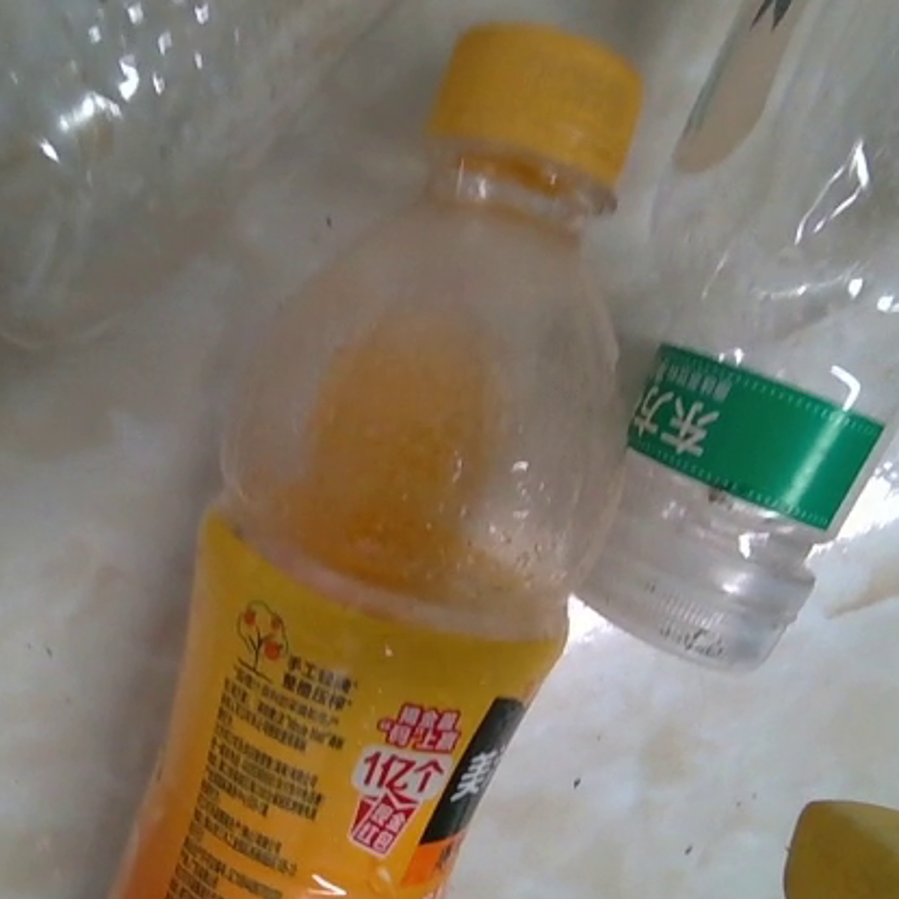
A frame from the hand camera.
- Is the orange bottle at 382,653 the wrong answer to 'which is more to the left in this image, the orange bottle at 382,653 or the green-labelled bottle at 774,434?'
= no
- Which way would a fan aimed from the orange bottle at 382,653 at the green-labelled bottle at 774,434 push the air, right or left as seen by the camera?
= right
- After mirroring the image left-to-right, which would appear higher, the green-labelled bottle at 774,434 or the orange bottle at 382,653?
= the green-labelled bottle
